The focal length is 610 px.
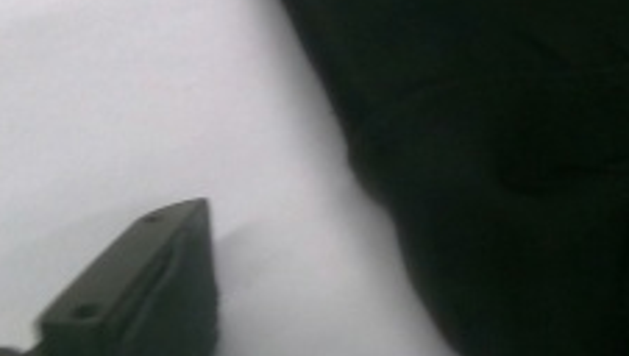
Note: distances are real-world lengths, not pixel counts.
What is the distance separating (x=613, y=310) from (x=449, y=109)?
0.044 meters

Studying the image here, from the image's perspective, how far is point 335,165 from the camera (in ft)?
0.334

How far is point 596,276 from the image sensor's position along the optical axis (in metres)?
0.094

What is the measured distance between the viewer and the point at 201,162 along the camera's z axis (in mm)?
120

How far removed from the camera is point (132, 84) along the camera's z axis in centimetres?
12.6

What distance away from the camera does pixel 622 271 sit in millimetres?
94

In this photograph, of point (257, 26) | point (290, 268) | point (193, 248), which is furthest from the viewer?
point (257, 26)

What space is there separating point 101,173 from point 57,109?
17mm

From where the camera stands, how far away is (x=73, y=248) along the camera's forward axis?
0.361 feet

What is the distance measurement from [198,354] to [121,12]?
79 mm

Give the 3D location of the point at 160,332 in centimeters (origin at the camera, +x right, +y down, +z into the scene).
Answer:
(-1.8, 1.9, 7.4)

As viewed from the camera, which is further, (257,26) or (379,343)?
(257,26)

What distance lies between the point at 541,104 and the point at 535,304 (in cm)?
4.2

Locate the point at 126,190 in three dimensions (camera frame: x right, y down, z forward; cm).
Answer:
(-3.5, 0.2, 11.6)

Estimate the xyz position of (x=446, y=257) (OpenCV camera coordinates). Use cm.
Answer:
(2.1, 1.3, 9.4)

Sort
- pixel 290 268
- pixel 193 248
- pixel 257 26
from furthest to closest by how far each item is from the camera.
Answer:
pixel 257 26, pixel 290 268, pixel 193 248

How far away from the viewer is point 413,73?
113 millimetres

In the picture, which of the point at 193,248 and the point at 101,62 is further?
the point at 101,62

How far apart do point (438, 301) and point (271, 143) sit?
0.049m

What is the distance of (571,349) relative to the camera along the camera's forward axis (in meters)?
0.089

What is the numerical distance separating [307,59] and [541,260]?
0.056m

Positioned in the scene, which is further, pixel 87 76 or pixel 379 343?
pixel 87 76

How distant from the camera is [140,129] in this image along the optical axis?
0.399ft
